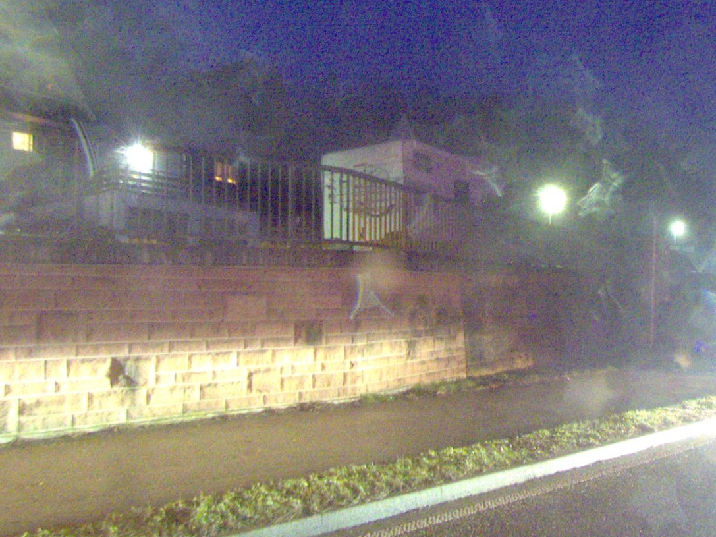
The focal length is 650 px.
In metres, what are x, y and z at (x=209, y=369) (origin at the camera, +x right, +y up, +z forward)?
(-1.54, -1.02, 6.98)

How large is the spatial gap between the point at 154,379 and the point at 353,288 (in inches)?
100

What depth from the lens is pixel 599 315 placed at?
16.9m

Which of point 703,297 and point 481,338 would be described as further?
point 703,297

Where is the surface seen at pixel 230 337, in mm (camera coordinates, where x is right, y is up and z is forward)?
(-1358, -708, 7131)

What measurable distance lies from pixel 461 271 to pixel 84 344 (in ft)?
20.0

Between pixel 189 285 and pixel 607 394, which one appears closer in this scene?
pixel 189 285

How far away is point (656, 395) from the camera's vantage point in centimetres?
825

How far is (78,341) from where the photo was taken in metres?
6.29

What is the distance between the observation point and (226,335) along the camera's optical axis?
7099 millimetres

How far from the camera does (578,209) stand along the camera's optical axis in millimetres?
61519

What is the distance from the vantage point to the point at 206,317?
6.96 m

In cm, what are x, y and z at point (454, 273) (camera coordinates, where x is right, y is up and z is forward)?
(156, -7, 1041)

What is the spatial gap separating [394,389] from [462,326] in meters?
2.24

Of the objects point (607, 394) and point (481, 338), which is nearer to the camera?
point (607, 394)

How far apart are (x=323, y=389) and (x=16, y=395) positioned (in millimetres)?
3138

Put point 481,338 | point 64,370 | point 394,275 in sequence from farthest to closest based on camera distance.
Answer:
point 481,338, point 394,275, point 64,370

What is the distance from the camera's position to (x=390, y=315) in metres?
8.67

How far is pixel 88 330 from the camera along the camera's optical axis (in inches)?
249

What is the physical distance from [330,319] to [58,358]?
2926mm

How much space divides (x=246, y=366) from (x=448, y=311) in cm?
384

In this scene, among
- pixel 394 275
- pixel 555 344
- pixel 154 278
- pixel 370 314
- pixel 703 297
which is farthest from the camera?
pixel 703 297

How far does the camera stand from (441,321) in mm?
9837
